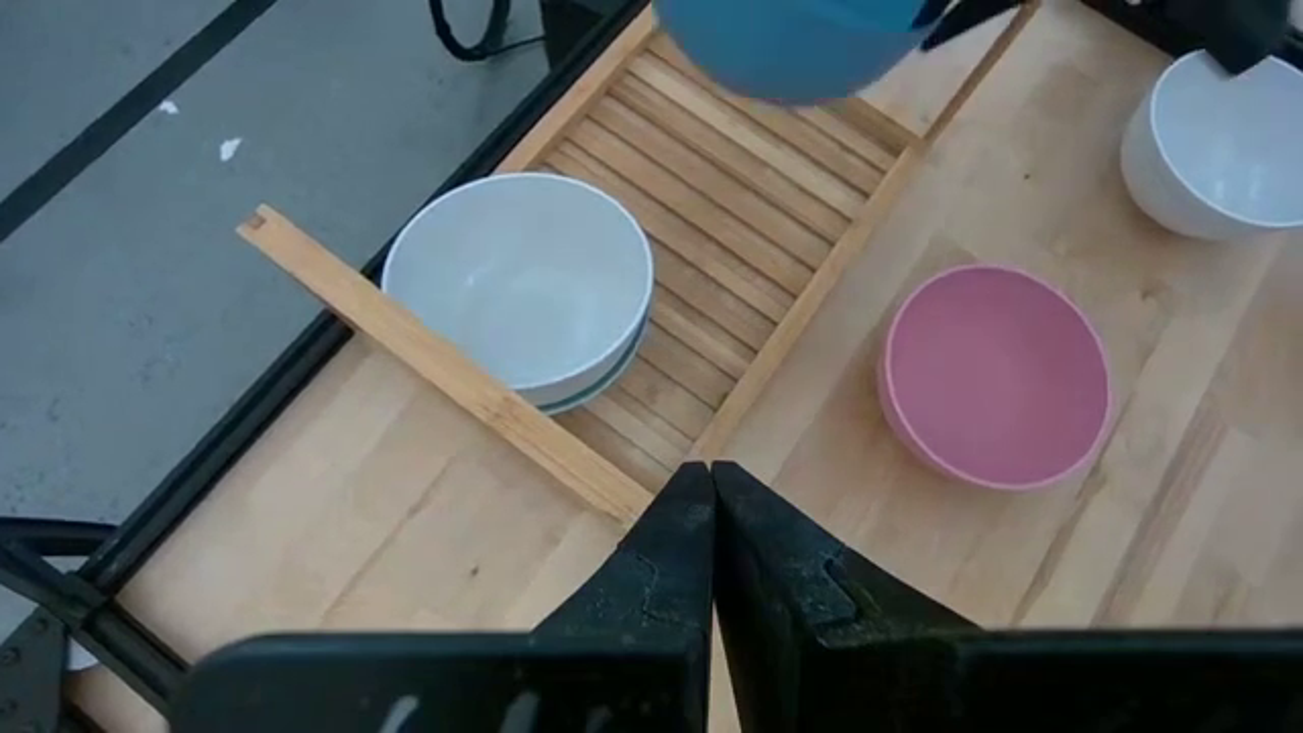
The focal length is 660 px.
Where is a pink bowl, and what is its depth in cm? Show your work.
Pixel: (992, 369)
Endpoints: (969, 480), (1026, 276)
Apparent size = √((1026 - 969)² + (480 - 276)²) = 212 px
Physical size ≈ 14.4 cm
Depth = focal length · physical size / apparent size = 660 · 14.4 / 212 = 44.8 cm
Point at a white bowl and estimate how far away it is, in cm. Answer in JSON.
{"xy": [518, 265], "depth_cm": 41.6}
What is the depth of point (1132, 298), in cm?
51.9
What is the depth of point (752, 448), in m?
0.47
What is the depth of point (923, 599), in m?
0.06
